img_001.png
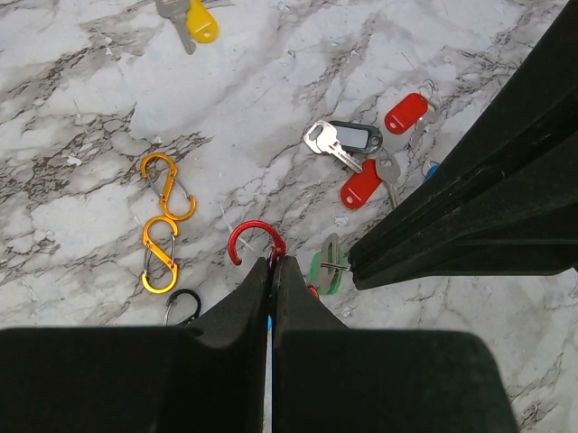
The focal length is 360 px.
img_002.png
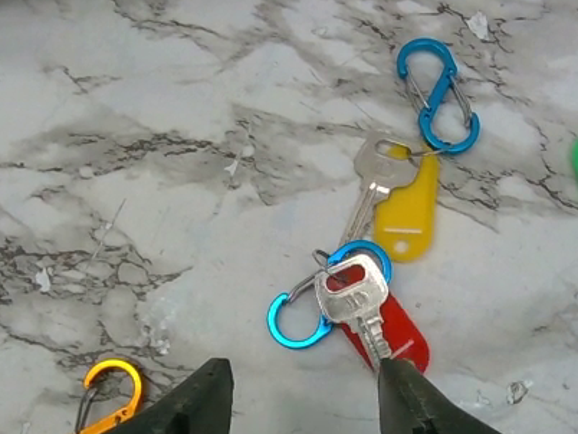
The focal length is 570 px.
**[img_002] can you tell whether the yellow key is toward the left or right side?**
right

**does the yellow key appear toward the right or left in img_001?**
left

